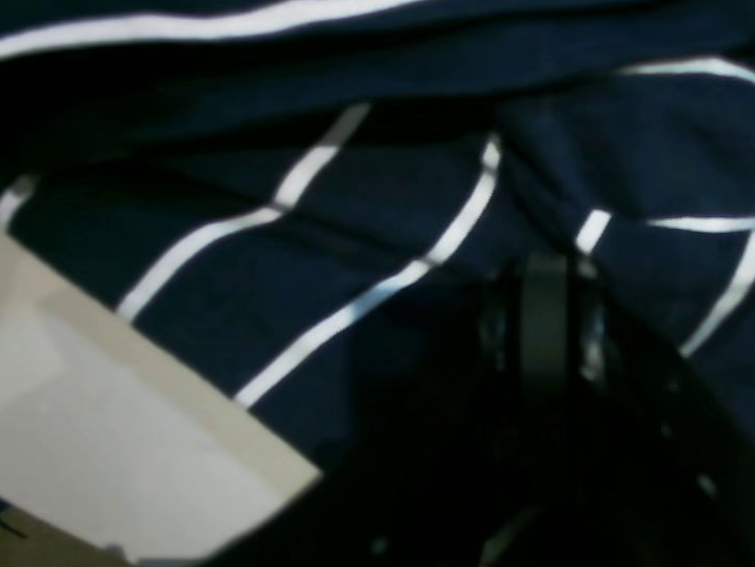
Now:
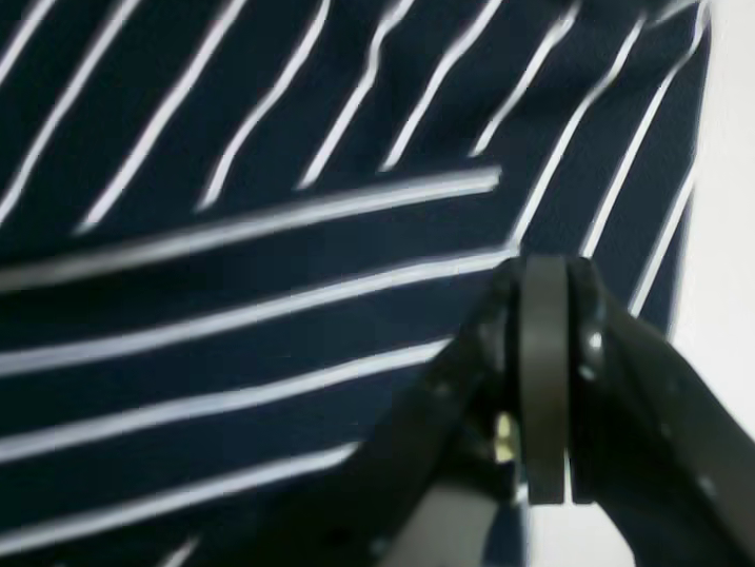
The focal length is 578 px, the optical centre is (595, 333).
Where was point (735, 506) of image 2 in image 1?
on the gripper
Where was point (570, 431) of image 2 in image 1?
on the gripper
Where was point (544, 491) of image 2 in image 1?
on the gripper
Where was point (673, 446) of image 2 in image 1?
on the gripper
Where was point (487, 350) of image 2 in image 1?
on the gripper
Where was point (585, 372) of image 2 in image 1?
on the gripper
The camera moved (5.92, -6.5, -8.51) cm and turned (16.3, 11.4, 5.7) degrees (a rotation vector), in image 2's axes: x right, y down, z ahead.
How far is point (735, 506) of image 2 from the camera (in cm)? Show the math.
Match in image 1: it moves with the camera, so can't triangulate
Depth ≈ 6.1 cm
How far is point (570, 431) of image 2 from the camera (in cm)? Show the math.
Match in image 1: it moves with the camera, so can't triangulate
Depth ≈ 9.6 cm
